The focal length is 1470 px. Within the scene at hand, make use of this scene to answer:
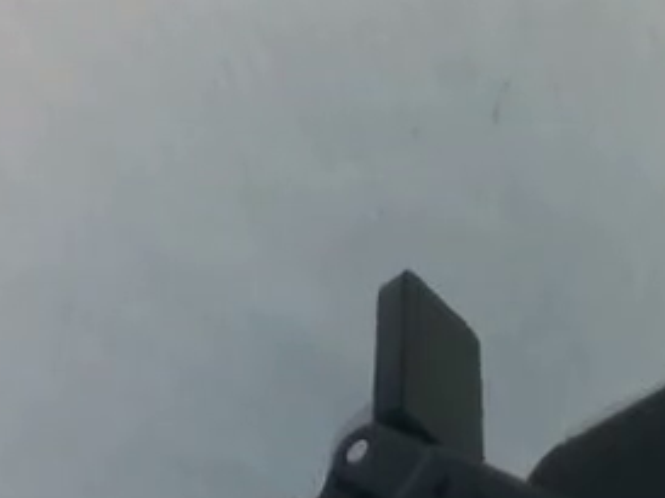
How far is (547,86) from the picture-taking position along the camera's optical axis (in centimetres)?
43.7

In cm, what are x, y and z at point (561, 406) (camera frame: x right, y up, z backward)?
(7.9, -5.5, -50.6)

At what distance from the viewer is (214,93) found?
0.461 metres

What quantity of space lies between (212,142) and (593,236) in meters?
0.123

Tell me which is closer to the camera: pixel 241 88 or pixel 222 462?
pixel 241 88

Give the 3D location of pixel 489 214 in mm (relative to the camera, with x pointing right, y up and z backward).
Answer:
(49, 11, -467)

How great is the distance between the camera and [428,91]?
1.463 feet

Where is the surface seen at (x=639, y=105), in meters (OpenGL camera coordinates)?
(0.090, 0.042, -0.434)

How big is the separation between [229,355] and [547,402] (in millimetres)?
113

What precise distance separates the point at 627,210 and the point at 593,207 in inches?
0.42

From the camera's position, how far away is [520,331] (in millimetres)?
491

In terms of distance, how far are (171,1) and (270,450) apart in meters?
0.178

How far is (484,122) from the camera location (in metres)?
0.448

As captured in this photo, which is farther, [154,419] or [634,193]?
[154,419]

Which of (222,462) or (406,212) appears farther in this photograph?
(222,462)

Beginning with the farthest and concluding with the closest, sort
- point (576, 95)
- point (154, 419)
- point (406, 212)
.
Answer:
point (154, 419)
point (406, 212)
point (576, 95)

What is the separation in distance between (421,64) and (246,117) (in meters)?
0.059

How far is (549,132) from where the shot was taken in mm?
445

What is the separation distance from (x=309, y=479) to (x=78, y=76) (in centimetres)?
17.5

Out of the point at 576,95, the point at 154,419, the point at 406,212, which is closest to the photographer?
the point at 576,95

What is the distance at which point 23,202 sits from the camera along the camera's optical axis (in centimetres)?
49.9

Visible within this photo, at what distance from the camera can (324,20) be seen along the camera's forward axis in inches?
17.29

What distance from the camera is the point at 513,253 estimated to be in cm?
47.3
